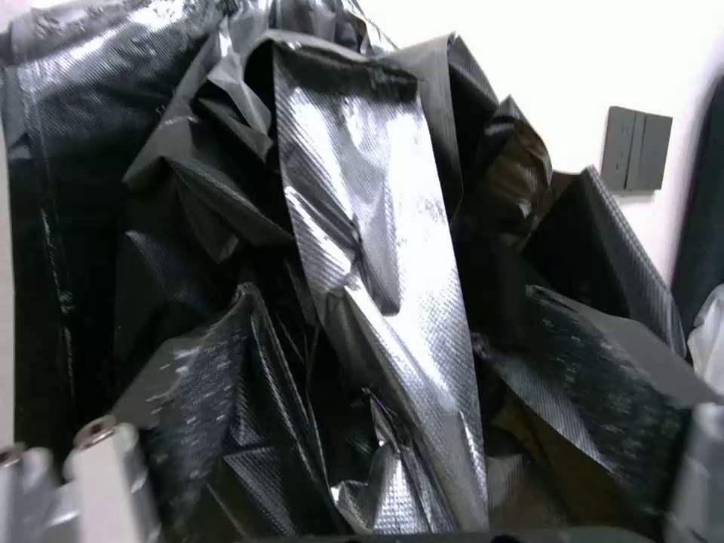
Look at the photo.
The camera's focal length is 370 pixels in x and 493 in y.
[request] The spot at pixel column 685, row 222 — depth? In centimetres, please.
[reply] 65 cm.
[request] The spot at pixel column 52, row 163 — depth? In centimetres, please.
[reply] 16 cm.
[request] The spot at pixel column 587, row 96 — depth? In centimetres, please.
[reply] 45 cm.
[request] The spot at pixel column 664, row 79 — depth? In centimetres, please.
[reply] 53 cm.
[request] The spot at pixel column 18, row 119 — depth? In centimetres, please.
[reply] 16 cm.
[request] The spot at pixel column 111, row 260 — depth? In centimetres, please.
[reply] 19 cm.
